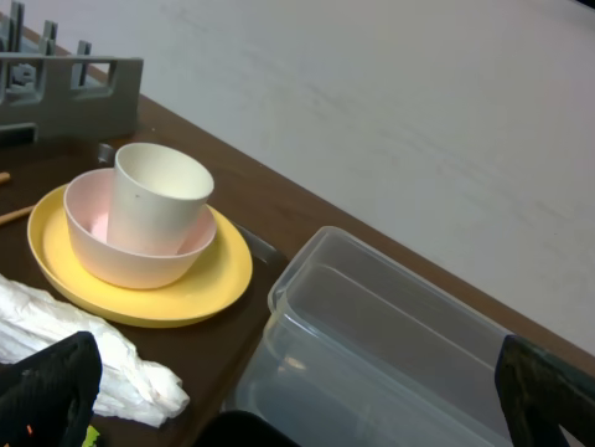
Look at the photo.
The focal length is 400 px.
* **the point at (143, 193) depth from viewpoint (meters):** 0.277
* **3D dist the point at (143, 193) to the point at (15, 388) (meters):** 0.221
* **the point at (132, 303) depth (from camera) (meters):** 0.299
